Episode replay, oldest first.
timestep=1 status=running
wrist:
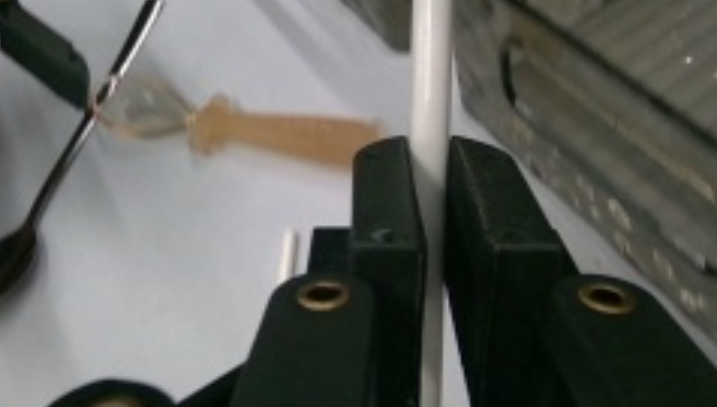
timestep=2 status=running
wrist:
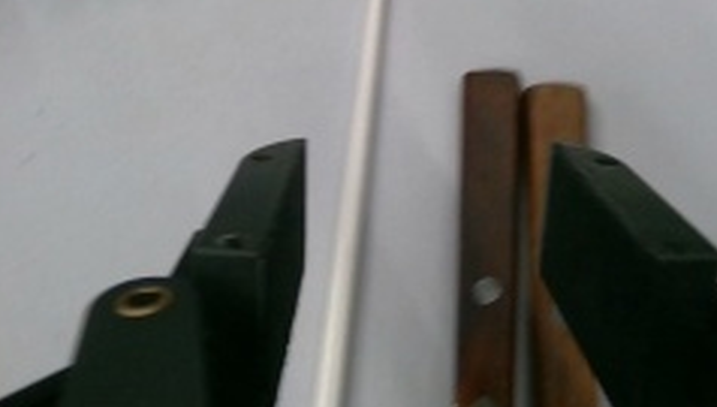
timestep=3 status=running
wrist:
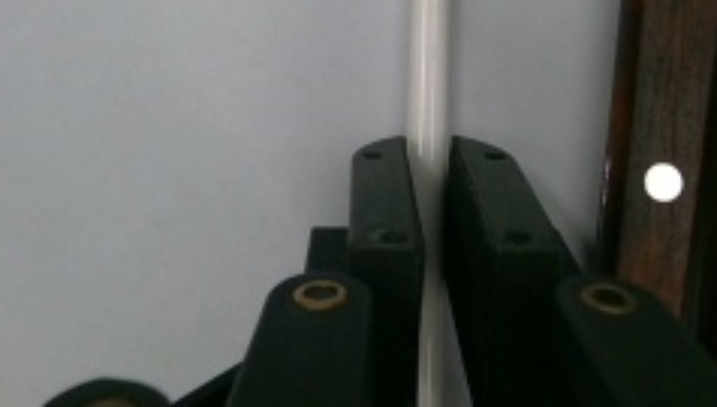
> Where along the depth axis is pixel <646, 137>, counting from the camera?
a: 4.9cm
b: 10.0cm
b
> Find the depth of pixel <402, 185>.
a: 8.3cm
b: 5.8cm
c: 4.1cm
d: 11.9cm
a
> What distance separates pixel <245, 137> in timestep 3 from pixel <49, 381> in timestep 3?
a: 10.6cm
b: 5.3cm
b
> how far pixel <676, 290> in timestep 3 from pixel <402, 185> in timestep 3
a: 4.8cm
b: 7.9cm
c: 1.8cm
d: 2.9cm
a
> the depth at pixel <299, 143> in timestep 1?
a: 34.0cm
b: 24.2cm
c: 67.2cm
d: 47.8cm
b
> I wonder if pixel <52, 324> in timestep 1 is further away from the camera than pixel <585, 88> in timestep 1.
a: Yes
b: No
a
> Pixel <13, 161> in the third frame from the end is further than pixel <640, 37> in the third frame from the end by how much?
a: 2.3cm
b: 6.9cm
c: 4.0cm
c
